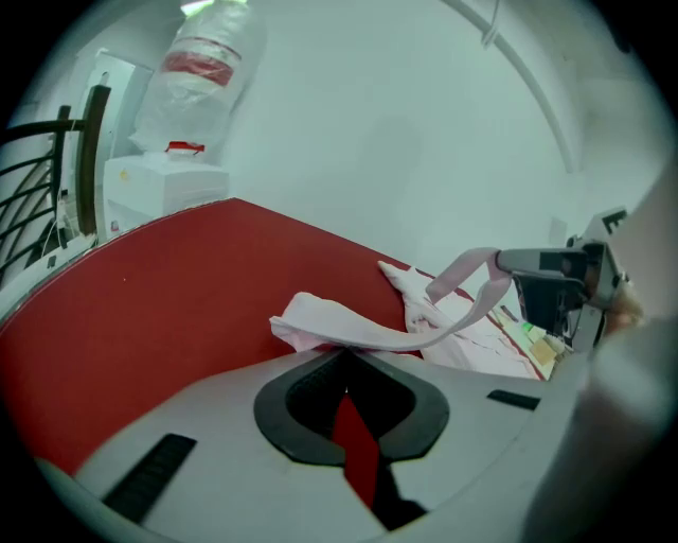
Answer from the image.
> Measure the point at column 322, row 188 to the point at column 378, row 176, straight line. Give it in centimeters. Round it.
20 centimetres.
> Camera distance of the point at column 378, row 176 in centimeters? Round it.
50 centimetres.
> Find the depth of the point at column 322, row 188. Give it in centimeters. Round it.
50 centimetres.
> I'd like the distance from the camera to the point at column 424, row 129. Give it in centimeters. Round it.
43 centimetres.
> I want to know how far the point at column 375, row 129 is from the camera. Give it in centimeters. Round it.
43 centimetres.
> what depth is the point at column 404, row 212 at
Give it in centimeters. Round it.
57 centimetres.
